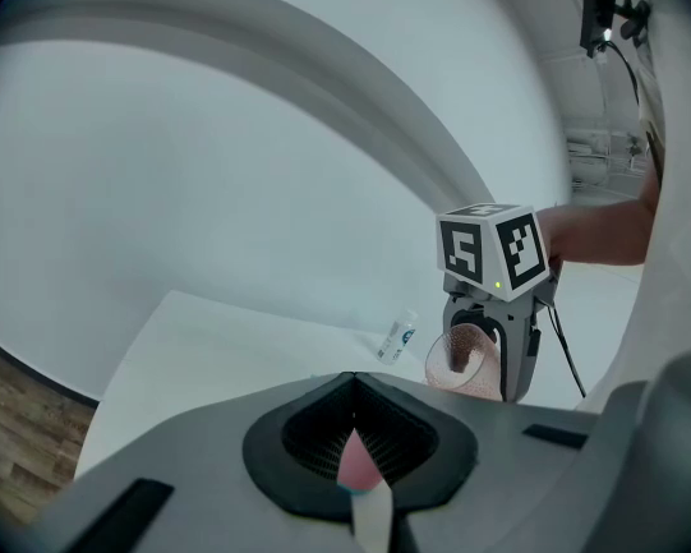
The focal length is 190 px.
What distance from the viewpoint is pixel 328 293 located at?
0.643 metres

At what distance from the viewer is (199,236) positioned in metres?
0.432

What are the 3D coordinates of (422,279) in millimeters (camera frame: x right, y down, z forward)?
(341, 11, 821)

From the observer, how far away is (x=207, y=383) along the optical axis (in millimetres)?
241

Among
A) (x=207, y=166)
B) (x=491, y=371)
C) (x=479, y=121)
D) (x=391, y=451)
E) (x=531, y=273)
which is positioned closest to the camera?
(x=391, y=451)

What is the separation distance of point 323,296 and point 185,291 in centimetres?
41.8

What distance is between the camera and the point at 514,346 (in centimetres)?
13.5

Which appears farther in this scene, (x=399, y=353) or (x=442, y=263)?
(x=399, y=353)

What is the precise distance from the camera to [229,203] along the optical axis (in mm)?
440

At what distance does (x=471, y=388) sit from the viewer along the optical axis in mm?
145

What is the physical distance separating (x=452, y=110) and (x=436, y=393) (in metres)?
0.730

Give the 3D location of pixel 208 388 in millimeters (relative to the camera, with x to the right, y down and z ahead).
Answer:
(-209, 170, 234)

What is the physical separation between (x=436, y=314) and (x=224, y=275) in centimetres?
97.0

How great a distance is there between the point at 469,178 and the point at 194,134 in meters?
0.886

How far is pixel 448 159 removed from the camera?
0.579m

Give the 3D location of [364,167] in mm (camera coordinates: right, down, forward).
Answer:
(58, -341, 557)

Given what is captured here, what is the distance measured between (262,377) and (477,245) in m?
0.374

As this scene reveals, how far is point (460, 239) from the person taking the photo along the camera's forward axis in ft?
0.493

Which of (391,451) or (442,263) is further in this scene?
(442,263)

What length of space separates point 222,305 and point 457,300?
523 mm

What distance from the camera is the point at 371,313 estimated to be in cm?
75.2

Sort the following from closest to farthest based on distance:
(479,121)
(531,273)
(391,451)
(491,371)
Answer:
(391,451) < (531,273) < (491,371) < (479,121)

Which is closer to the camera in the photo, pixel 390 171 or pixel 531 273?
pixel 531 273
